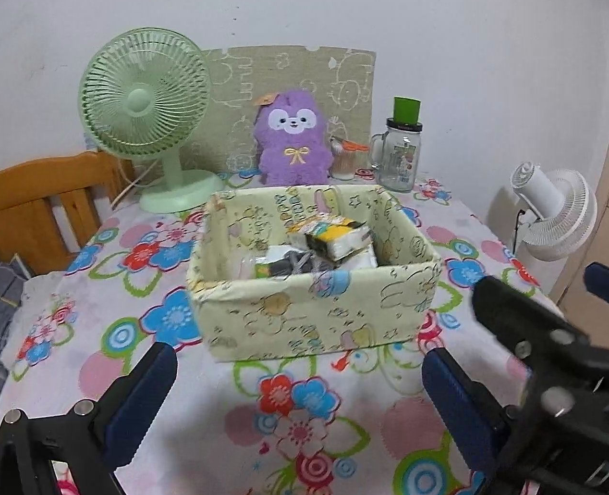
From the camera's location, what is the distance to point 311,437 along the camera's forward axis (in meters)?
0.194

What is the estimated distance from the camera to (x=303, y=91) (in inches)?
22.44

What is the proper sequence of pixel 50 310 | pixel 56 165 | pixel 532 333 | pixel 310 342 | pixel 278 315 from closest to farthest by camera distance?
pixel 532 333 < pixel 278 315 < pixel 310 342 < pixel 50 310 < pixel 56 165

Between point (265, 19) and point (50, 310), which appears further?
point (265, 19)

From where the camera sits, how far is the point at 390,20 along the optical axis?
0.497 meters

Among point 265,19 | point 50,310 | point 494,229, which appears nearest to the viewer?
point 50,310

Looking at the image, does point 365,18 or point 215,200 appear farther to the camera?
point 365,18

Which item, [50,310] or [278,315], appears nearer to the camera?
[278,315]

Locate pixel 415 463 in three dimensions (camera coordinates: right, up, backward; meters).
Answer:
(0.087, -0.164, -0.170)

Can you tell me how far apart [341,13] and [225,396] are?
2.287 feet

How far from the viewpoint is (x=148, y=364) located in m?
0.086

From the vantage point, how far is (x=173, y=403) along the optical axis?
210 mm

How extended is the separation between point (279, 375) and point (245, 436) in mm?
65

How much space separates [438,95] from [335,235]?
0.585 m

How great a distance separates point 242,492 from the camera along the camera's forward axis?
15.3 centimetres

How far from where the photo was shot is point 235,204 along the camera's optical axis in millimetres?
321

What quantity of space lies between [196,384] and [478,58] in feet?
2.878

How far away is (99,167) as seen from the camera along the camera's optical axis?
551 millimetres

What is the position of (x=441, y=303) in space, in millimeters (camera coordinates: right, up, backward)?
(161, -64, -317)

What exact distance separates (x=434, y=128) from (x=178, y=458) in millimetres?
796

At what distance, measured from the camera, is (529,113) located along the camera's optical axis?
0.630m

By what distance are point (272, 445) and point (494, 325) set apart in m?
0.186

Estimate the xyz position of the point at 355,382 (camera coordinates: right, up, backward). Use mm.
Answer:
(45, -117, -237)
